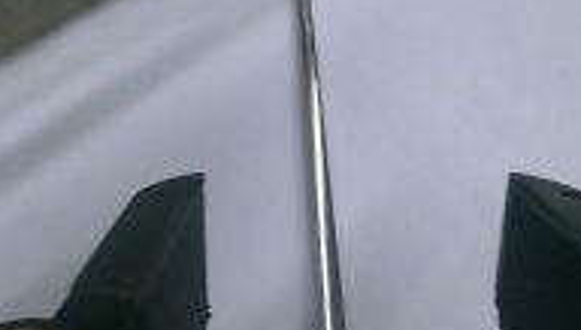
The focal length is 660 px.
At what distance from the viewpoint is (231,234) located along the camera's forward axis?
0.525 feet

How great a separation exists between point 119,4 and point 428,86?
0.299 ft

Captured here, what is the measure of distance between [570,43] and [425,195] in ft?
0.24

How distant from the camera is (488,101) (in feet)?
0.61

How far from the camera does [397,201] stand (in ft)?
0.55

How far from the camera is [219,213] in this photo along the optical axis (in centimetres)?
16.2

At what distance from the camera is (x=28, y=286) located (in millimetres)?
149

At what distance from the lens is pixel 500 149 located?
0.588 ft

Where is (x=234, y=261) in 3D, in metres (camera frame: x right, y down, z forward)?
(-0.013, 0.023, 0.157)

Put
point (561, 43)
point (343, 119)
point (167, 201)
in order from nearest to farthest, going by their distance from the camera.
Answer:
1. point (167, 201)
2. point (343, 119)
3. point (561, 43)

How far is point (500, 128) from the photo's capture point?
0.18 meters

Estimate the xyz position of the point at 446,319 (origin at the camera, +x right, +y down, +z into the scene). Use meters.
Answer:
(0.037, 0.037, 0.155)

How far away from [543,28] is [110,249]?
165 mm

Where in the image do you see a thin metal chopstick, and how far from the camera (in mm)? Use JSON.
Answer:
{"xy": [322, 195], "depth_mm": 167}

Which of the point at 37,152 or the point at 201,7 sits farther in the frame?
the point at 201,7

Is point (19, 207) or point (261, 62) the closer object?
point (19, 207)

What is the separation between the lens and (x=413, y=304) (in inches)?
6.16

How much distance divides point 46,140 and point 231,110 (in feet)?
0.16
